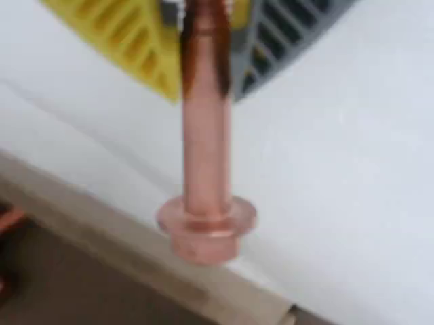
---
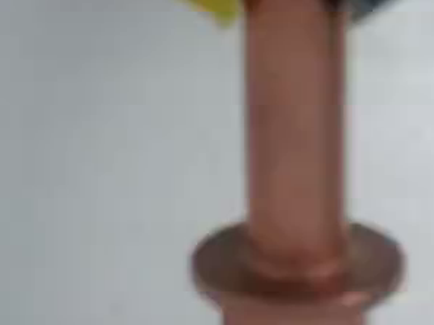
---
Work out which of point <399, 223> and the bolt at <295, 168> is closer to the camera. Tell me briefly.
The bolt at <295, 168>, I think.
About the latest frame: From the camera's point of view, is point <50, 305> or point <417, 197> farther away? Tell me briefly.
Point <50, 305> sits farther back.
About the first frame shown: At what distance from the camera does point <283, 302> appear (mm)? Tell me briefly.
Roughly 217 millimeters from the viewpoint.
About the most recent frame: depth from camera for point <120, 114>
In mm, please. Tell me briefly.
Maybe 279 millimeters.
